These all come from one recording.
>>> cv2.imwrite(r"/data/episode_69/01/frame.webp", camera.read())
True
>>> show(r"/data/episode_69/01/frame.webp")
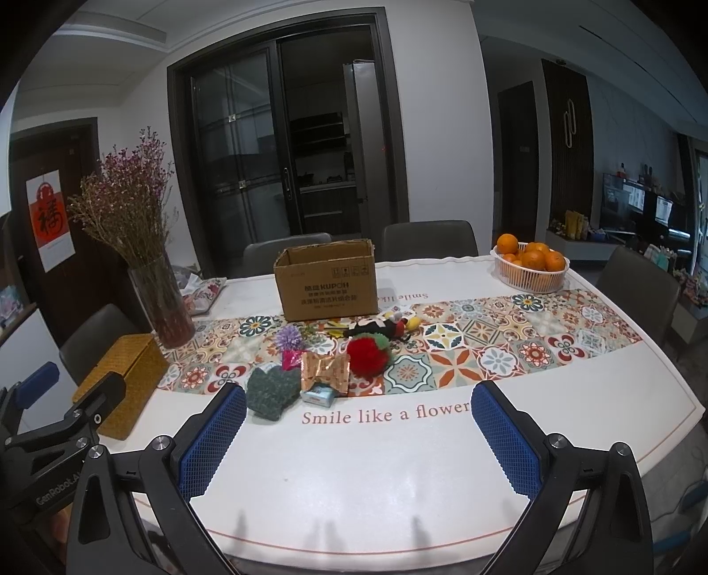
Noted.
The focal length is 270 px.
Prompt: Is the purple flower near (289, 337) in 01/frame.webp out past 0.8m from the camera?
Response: no

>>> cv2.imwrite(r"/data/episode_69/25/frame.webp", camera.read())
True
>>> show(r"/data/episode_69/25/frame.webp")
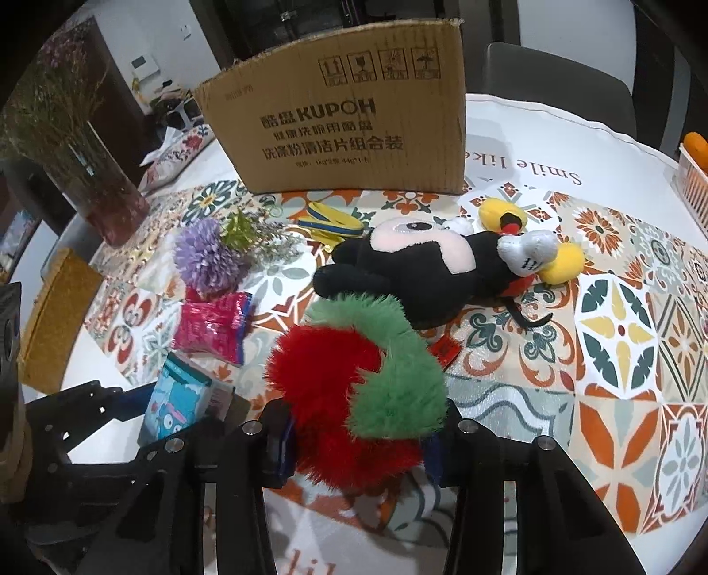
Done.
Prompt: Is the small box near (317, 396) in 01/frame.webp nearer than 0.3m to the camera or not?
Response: no

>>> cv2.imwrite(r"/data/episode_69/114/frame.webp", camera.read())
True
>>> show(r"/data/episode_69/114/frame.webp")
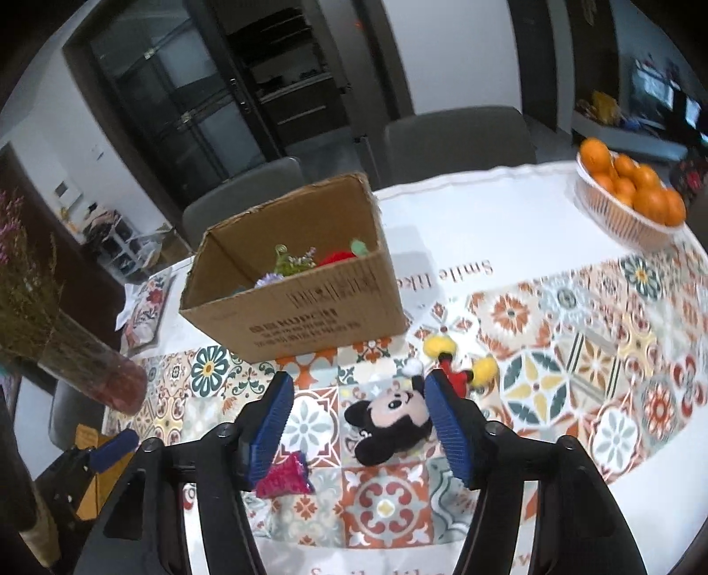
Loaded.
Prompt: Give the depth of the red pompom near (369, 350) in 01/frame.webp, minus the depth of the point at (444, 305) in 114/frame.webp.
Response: 0.132m

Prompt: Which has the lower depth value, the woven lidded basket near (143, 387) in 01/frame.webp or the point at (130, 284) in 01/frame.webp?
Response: the woven lidded basket near (143, 387) in 01/frame.webp

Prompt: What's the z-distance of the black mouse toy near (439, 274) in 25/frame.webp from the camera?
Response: 0.117m

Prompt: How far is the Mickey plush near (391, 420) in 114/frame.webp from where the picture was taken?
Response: 0.225m

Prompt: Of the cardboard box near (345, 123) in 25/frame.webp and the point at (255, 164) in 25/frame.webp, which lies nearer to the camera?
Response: the cardboard box near (345, 123) in 25/frame.webp

